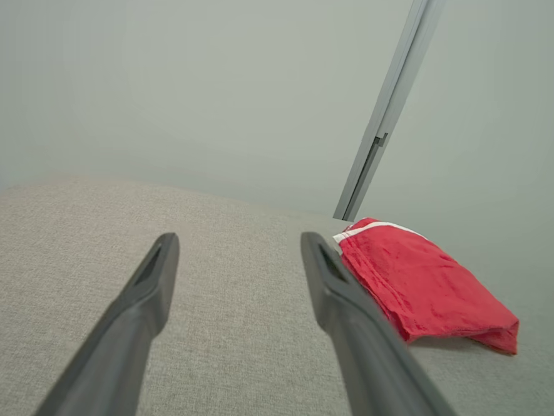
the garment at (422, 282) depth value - 331 millimeters.
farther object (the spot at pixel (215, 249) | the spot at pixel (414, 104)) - The spot at pixel (414, 104).
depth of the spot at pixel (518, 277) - 533 millimeters.
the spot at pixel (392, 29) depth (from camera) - 758 millimeters.
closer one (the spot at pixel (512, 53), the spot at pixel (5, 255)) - The spot at pixel (5, 255).
